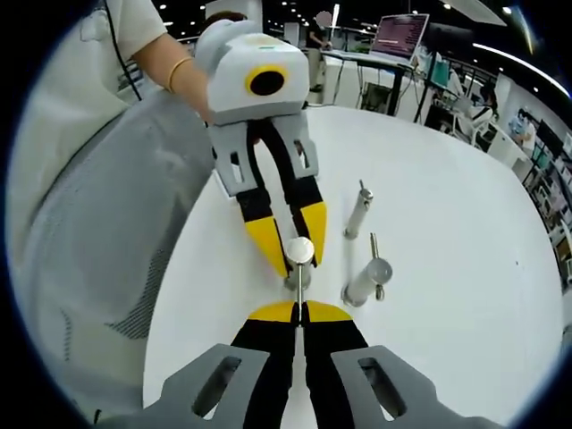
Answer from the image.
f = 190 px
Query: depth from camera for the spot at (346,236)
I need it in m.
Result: About 0.206 metres.
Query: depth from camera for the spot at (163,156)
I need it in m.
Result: About 0.212 metres.
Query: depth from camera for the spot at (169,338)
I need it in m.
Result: About 0.127 metres.
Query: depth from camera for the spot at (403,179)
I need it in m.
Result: About 0.274 metres.
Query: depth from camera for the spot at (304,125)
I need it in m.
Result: About 0.148 metres.
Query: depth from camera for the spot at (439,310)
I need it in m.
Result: About 0.146 metres.
